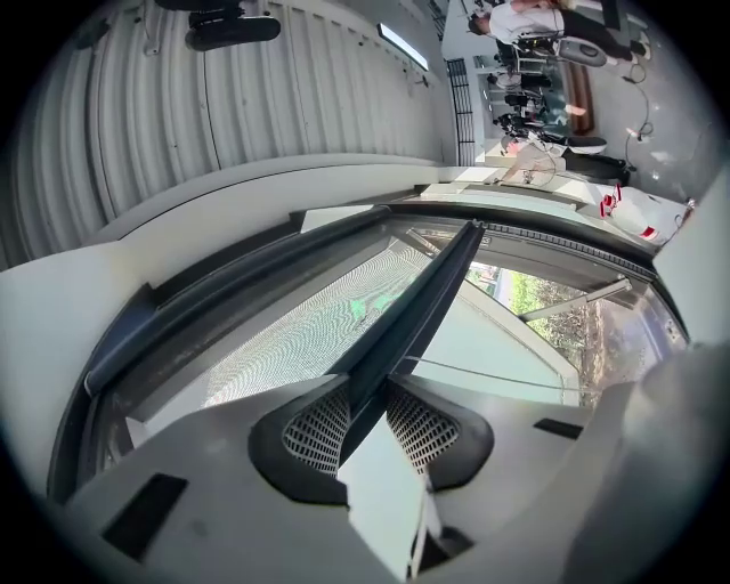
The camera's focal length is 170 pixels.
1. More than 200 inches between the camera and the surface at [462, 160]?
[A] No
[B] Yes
A
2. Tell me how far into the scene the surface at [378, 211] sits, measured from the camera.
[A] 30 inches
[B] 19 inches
B
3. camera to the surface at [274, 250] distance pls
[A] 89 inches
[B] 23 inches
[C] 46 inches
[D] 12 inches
D
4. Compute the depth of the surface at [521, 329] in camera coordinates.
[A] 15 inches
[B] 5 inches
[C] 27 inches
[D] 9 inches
A
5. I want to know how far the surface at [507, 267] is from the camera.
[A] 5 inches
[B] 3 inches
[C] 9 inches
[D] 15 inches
D
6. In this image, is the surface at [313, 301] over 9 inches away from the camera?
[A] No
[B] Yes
B
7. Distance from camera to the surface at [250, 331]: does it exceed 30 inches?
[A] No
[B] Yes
A
